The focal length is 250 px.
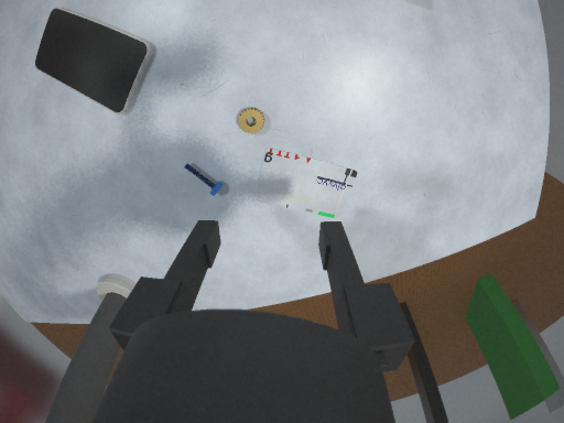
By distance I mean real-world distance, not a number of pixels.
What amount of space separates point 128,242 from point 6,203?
0.274 metres

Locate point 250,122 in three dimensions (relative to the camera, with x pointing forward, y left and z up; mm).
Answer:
(204, 26, 75)

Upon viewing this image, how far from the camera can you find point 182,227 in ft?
0.850

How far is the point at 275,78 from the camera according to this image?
18.5 cm

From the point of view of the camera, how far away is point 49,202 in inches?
9.52

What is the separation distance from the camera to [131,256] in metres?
0.283

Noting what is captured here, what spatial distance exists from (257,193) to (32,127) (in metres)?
0.294

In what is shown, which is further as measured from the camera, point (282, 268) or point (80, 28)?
point (282, 268)

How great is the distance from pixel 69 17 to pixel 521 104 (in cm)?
47.7

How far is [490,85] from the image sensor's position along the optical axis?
17.3 cm

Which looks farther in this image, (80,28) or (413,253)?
(413,253)

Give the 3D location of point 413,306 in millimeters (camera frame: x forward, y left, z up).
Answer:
(1672, -1004, -726)

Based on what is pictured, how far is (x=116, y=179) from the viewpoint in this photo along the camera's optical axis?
22.9 centimetres

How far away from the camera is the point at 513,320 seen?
44.91 inches

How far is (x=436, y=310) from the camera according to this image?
172.2cm

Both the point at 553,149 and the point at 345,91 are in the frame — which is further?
the point at 553,149

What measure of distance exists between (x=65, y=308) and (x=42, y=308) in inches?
5.22
